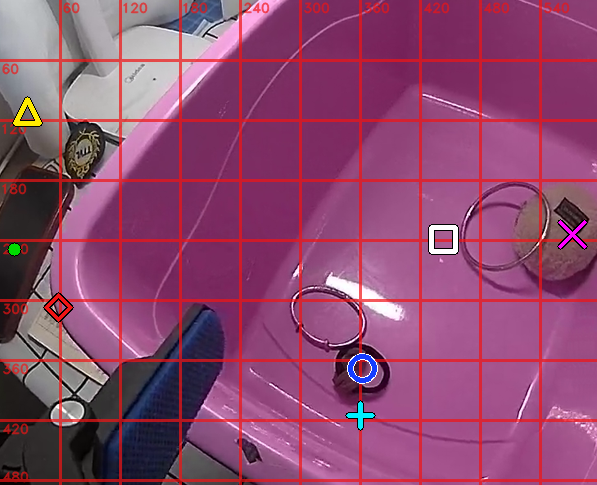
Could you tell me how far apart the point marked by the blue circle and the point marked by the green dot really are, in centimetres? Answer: 32.2
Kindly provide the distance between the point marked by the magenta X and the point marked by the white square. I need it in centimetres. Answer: 9.8
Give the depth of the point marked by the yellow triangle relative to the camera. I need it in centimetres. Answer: 40.1
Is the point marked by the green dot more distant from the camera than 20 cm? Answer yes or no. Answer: Yes.
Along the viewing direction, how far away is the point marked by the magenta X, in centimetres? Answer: 30.8
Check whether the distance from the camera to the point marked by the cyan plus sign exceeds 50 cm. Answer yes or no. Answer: No.
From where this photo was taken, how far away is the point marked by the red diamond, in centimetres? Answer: 17.5
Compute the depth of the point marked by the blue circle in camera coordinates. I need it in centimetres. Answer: 33.3
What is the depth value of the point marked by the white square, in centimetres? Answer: 36.8
